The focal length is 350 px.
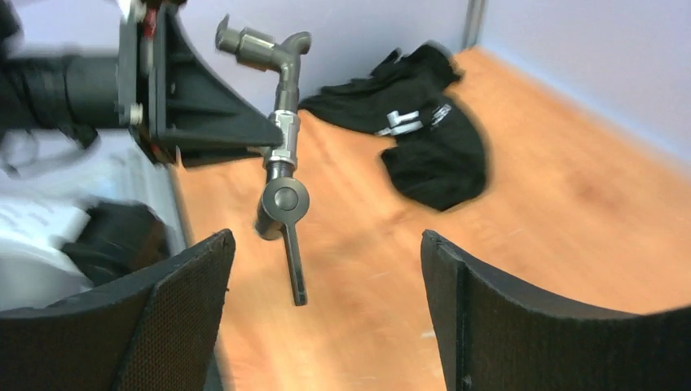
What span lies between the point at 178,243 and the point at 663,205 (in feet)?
2.276

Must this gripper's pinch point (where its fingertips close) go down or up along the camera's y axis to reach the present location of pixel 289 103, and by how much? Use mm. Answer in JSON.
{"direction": "up", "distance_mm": 91}

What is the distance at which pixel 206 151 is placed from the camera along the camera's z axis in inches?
10.59

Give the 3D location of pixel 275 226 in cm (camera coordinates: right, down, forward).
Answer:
(-4.5, 2.2, 23.3)

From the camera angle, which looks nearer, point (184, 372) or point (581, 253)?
point (184, 372)

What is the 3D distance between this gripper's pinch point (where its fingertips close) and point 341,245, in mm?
347

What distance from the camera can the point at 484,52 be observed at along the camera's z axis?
30.59 inches

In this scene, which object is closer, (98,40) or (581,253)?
(581,253)

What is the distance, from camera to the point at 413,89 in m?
0.628

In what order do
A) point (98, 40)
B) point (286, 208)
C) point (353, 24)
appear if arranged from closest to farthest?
point (286, 208)
point (98, 40)
point (353, 24)

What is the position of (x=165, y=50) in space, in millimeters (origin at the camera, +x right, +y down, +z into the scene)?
(-122, -98, 240)

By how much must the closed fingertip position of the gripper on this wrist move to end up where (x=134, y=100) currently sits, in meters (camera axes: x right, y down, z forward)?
(-0.126, -0.078, 0.071)

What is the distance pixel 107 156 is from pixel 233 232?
319 millimetres

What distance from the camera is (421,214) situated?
51.2 cm

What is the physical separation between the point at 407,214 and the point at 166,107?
36.5cm

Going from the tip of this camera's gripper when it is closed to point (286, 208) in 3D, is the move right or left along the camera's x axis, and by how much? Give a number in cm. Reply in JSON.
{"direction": "left", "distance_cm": 3.1}

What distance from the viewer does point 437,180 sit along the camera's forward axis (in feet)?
1.646

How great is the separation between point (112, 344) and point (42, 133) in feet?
0.789

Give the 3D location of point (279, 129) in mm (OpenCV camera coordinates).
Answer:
(-47, -48, 261)

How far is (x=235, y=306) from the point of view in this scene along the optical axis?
44.9 centimetres

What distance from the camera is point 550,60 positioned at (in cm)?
66.8

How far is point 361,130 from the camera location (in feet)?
2.098

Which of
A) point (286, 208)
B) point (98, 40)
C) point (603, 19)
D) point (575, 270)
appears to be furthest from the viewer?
point (603, 19)

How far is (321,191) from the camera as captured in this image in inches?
22.10

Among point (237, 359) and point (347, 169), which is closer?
point (237, 359)

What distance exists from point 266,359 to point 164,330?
35.2 cm

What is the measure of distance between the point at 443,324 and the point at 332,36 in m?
0.660
